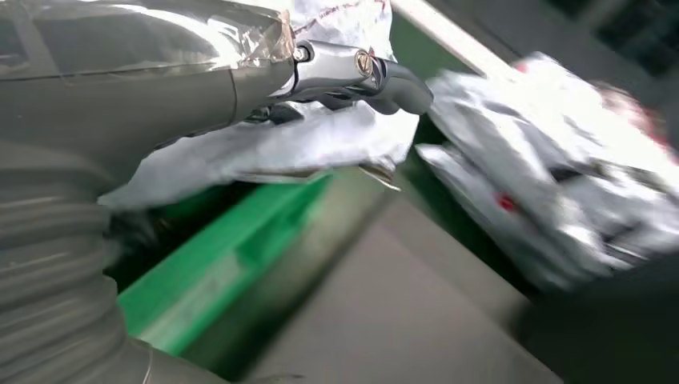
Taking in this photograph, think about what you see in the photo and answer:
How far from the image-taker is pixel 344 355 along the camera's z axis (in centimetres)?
24.5

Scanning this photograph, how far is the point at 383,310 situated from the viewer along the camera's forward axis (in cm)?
27.8

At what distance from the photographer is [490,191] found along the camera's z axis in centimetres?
34.7
